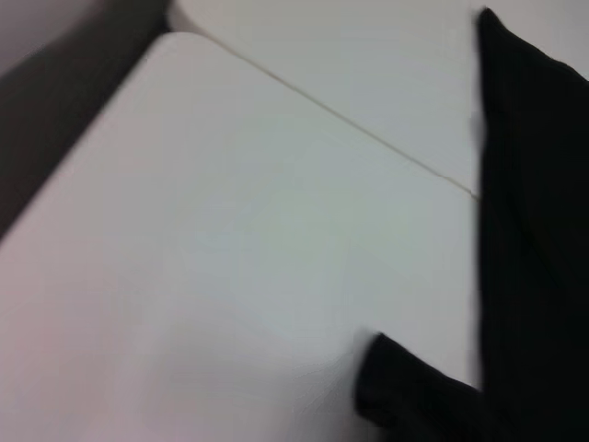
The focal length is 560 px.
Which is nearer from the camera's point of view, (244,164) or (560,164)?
(244,164)

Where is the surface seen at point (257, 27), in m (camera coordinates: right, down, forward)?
(-0.021, -0.136, 0.390)

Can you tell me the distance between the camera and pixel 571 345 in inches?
14.01

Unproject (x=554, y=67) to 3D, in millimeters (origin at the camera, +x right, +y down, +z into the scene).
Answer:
(262, -155, 558)

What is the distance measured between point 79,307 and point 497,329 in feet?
0.78

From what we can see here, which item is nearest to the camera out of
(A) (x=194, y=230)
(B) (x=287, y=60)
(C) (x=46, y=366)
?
(C) (x=46, y=366)

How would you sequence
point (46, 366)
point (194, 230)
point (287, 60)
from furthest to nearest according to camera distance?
point (287, 60), point (194, 230), point (46, 366)

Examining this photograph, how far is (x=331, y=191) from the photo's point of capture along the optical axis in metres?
0.33

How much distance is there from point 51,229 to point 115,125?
7.0 centimetres

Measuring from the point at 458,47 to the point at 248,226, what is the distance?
33.6 cm

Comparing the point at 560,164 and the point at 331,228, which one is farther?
the point at 560,164

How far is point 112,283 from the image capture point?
0.24 meters

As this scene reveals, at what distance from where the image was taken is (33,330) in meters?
0.21

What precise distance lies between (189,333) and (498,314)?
198mm

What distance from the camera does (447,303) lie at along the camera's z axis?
1.078 feet

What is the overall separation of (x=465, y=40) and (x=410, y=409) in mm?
384

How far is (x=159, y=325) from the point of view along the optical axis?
238 mm

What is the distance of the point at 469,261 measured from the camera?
14.14 inches

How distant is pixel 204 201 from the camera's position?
285 millimetres

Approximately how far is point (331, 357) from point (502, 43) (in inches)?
16.32

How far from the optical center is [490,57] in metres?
0.53

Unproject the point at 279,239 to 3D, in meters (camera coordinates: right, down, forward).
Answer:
(-0.005, 0.008, 0.292)

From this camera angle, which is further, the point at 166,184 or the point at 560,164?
the point at 560,164
